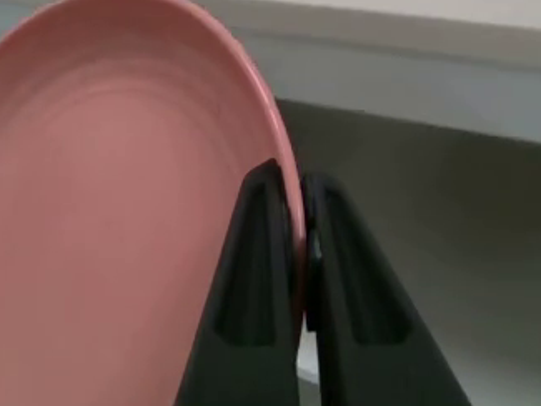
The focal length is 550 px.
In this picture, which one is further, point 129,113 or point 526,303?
point 526,303

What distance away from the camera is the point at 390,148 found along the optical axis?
790mm

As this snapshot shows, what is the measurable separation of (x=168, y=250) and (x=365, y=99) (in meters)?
0.20

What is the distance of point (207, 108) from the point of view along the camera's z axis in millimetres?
144

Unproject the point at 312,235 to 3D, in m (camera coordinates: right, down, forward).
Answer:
(0.007, 0.006, 0.102)

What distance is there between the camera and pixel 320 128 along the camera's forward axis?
2.700ft

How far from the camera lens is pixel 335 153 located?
2.571 feet

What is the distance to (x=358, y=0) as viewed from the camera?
0.899ft

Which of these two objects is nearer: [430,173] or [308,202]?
[308,202]

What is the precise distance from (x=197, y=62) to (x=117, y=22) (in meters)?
0.03

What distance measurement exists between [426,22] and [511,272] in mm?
431

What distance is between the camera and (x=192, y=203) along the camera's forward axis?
14.5 centimetres

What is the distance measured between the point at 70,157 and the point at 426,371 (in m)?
0.13

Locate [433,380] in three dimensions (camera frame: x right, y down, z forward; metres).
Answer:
(0.022, 0.024, 0.074)

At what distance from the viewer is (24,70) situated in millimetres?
173

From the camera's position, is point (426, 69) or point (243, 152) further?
point (426, 69)

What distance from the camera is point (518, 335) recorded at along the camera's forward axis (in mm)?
545

